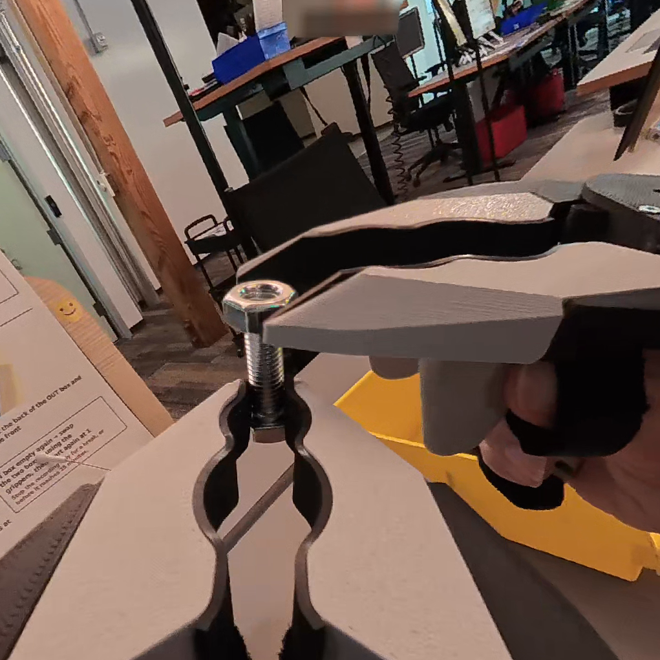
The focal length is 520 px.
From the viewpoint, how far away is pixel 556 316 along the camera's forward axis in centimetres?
12.1

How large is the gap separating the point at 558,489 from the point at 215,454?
16.2cm

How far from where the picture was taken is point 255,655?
1.319ft

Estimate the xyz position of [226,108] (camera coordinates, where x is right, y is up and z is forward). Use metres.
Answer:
(-0.507, 0.975, 2.617)

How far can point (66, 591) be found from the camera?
0.065 m

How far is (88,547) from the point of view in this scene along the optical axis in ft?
0.240

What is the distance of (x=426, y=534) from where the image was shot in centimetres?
8.2

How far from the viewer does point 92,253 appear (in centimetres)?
413.4

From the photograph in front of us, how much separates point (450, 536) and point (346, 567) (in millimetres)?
19

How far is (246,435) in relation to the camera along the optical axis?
4.73 inches

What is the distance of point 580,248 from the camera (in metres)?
0.147

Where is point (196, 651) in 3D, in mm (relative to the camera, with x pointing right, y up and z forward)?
(-18, -43, 61)

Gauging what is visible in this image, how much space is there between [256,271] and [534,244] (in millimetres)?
84

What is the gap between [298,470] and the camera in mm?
100

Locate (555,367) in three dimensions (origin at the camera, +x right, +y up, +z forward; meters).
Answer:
(0.056, -0.012, 0.142)
